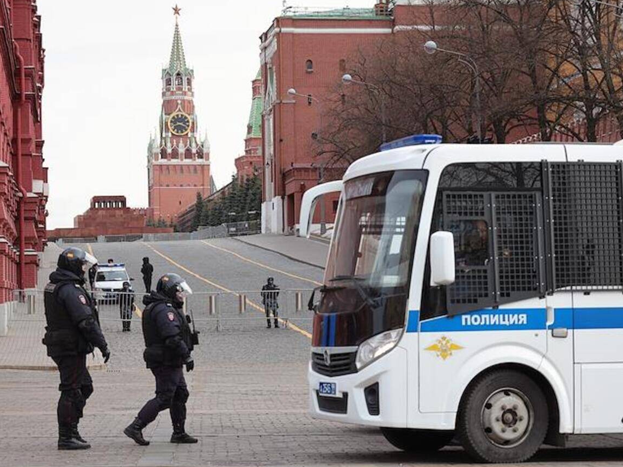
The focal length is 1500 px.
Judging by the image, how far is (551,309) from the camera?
13381 millimetres

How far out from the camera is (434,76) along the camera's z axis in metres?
65.0

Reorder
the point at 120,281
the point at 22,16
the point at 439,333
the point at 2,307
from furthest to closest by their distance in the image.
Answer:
the point at 22,16
the point at 120,281
the point at 2,307
the point at 439,333

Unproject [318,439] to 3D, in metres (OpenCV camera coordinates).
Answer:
(0.07, 2.15, 15.62)

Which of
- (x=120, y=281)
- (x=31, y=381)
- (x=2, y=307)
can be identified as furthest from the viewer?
(x=120, y=281)

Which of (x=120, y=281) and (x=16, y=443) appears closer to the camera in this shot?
(x=16, y=443)

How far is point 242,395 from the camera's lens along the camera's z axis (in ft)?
75.0

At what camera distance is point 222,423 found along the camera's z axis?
17.5m

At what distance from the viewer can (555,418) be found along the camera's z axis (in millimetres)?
13293

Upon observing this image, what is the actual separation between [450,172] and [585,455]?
10.3 ft

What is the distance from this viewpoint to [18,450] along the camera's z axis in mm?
14426

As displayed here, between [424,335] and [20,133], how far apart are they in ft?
159

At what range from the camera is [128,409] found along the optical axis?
2001 cm

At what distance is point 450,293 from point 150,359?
308 cm

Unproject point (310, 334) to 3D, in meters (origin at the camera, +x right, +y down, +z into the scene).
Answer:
(-0.03, 2.82, 41.90)

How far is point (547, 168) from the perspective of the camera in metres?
13.6

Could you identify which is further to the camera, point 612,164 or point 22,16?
point 22,16

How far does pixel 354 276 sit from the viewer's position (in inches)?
538

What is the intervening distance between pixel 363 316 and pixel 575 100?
39700 mm

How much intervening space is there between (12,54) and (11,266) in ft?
25.1

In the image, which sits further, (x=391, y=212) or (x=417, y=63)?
(x=417, y=63)

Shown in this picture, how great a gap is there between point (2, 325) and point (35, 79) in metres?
32.0

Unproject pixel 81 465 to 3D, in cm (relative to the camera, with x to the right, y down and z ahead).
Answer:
(-200, 202, 1301)
